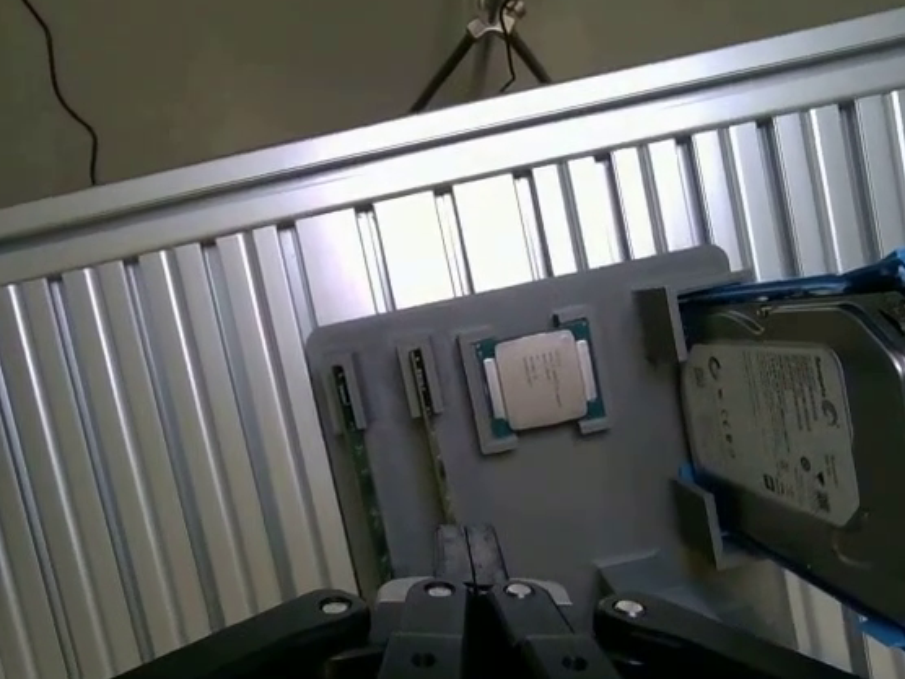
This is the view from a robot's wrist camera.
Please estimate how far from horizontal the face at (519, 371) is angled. roughly 2 deg
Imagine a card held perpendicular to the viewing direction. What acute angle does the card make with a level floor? roughly 3 deg
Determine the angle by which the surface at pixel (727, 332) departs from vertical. roughly 1 deg
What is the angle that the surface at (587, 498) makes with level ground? roughly 0 deg
